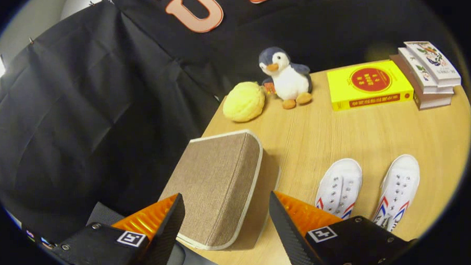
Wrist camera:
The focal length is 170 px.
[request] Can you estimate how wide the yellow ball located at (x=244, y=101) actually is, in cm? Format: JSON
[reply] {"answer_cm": 15.7}
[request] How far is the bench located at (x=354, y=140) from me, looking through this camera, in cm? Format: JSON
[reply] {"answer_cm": 32.7}
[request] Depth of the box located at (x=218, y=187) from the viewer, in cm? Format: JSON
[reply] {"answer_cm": 27.5}
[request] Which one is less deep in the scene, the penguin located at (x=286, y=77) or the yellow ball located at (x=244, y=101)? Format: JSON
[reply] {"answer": "penguin"}
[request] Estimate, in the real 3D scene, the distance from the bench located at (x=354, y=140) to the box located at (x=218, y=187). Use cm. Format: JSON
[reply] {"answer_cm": 34.1}
